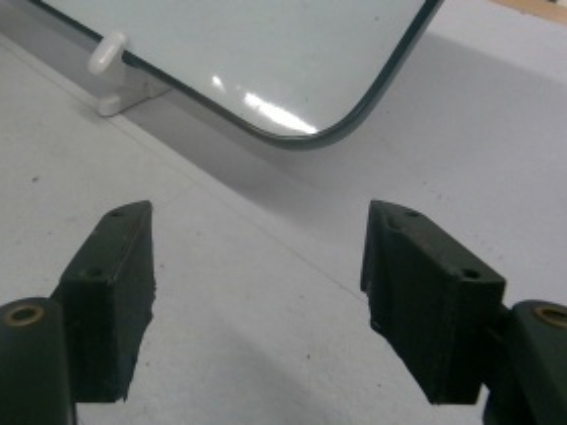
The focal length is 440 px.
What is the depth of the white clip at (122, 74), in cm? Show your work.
Physical span ≈ 3.6 cm
Edge pixels: (106, 37), (135, 104)
Span in the image = sqrt((135 - 106)^2 + (104 - 37)^2) = 73 px
Depth = focal length * physical span / span in the image = 440 * 3.6 / 73 = 21.7 cm
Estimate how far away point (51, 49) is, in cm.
25.9
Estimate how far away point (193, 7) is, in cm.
19.1
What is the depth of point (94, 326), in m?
0.071
